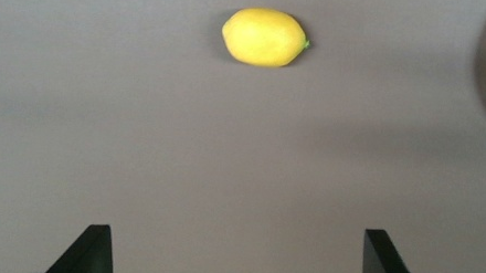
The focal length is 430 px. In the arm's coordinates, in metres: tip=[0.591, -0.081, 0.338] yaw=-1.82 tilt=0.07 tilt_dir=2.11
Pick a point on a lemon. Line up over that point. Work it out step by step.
Lemon: pixel (264, 38)
Spot straight below the gripper: (270, 100)
Offset right in the image ≈ -0.002 m
Offset up in the image ≈ 0.075 m
Image right, in the arm's axes = (cos(yaw), sin(yaw)) = (cos(-1.82), sin(-1.82)) = (-0.247, -0.969)
Image up, in the arm's axes = (-sin(yaw), cos(yaw)) = (0.969, -0.247)
Move = offset right · image right + offset up · image up = -0.002 · (-0.247, -0.969) + 0.075 · (0.969, -0.247) = (0.073, -0.017) m
New position = tip + move = (0.591, -0.081) + (0.073, -0.017) = (0.664, -0.098) m
Length of the move = √(0.073² + (-0.017)²) = 0.075 m
Lined up to begin with (within 0.02 m)? 0.075 ≥ 0.02, so no
